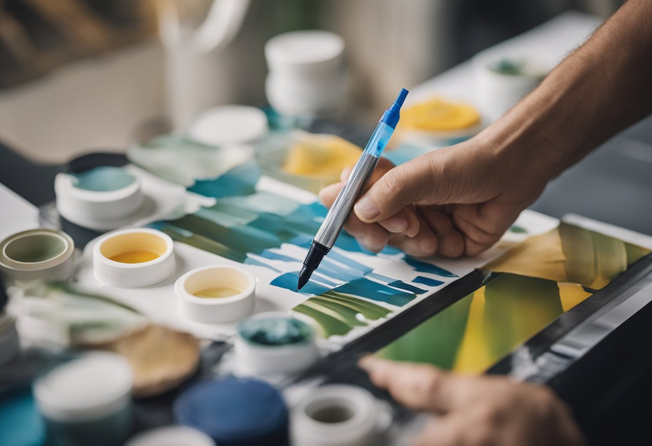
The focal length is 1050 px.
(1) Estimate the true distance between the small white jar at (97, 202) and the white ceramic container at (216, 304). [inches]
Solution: Approx. 5.7 in
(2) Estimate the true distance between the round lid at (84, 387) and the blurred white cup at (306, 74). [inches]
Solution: Approx. 15.8 in
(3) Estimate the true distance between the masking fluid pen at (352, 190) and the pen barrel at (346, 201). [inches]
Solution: Approx. 0.3 in
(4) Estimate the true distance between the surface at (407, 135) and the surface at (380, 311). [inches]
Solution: Approx. 9.7 in
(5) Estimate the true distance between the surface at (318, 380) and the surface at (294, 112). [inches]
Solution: Approx. 14.2 in
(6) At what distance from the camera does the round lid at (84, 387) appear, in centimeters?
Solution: Approx. 53.6 cm
